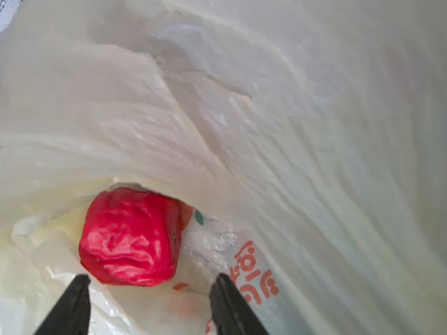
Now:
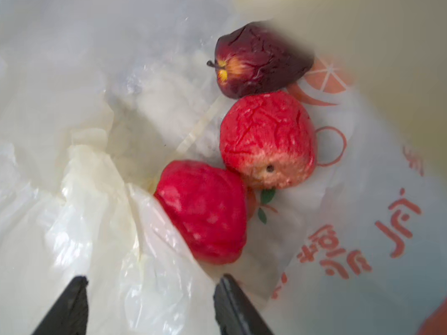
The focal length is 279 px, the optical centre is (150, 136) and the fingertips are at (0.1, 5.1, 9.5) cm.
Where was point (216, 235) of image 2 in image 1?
[144, 269]
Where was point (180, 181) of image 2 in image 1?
[104, 224]
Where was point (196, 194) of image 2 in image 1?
[120, 234]
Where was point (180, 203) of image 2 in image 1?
[107, 246]
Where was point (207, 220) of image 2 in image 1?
[135, 256]
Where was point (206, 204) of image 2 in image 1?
[131, 242]
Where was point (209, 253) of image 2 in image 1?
[141, 285]
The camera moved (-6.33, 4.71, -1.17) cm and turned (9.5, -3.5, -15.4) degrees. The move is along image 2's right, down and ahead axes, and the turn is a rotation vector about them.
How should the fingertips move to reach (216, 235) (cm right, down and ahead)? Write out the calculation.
In image 1: (144, 269)
Lens distortion: small
With the camera's turn undone = (144, 269) rotated by (-9.5, 3.5, 15.4) degrees = (116, 325)
Parallax in x = 116 - 216 = -100 px
Pixels from centre = 116 - 150 = -34 px
Depth = (focal length × move right - pixels from centre × move ahead) / parallax = (279 × (-6.33) - (-34) × (-1.17)) / (-100) = (-1766.07 - 39.78) / (-100) = -1805.85 / (-100) = 18.1 cm
Right of the camera ≈ 4.3 cm
Down from the camera ≈ 6.0 cm
Offset = (right, down, depth) - fingertips = (4.3, 6.0, 18.1) - (0.1, 5.1, 9.5) = (4.2, 0.9, 8.6) cm
Between the fingers? no
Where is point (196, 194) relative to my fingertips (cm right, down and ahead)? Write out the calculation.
In image 1: (120, 234)
Lens distortion: small
With the camera's turn undone = (120, 234) rotated by (-9.5, 3.5, 15.4) degrees = (102, 278)
Parallax in x = 102 - 196 = -94 px
Pixels from centre = 102 - 150 = -48 px
Depth = (focal length × move right - pixels from centre × move ahead) / parallax = (279 × (-6.33) - (-48) × (-1.17)) / (-94) = (-1766.07 - 56.16) / (-94) = -1822.23 / (-94) = 19.4 cm
Right of the camera ≈ 3.2 cm
Down from the camera ≈ 3.7 cm
Offset = (right, down, depth) - fingertips = (3.2, 3.7, 19.4) - (0.1, 5.1, 9.5) = (3.1, -1.4, 9.9) cm
Between the fingers? no
